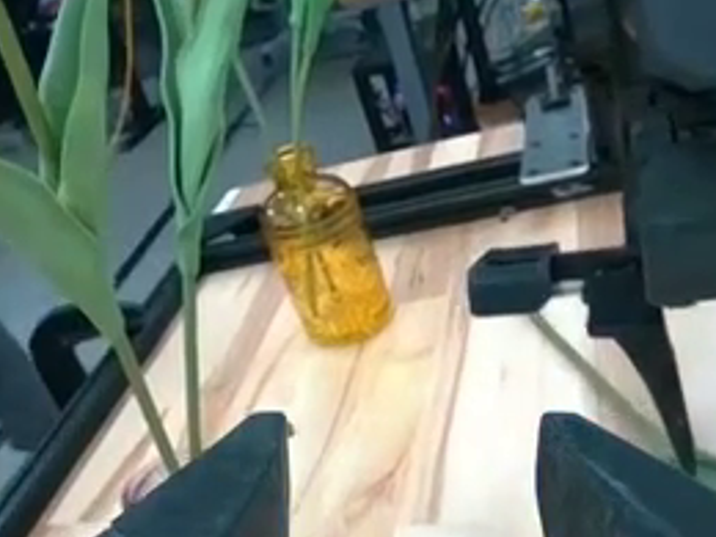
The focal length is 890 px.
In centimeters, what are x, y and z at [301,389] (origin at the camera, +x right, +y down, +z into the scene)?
(-3.6, 7.7, 56.0)

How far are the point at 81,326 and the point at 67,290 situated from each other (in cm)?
45.9

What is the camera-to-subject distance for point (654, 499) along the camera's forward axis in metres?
0.080

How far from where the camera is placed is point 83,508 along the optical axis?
51.7 cm

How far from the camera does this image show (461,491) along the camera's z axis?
1.419 feet

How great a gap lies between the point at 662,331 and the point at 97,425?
1.283 ft

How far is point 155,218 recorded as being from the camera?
3687 millimetres

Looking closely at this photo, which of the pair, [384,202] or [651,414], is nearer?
[651,414]

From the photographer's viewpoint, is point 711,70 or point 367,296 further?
point 367,296

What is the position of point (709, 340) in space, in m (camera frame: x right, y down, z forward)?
(0.186, 0.038, 0.476)

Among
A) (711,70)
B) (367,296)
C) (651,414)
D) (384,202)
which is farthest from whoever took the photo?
(384,202)

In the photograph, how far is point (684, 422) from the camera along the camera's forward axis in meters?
0.363

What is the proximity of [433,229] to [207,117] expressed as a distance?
42.5 centimetres

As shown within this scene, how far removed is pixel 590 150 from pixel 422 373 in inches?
9.91

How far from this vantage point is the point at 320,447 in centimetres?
50.0

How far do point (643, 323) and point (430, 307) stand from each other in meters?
0.264

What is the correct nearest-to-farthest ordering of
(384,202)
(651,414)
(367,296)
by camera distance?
1. (651,414)
2. (367,296)
3. (384,202)

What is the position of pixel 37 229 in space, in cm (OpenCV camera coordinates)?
(-8.0, -0.9, 21.9)

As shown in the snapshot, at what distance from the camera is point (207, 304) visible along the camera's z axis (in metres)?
0.712

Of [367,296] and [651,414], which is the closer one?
[651,414]

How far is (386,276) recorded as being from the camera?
658 mm

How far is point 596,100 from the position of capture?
26.78 inches

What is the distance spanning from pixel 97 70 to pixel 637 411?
32.3 centimetres
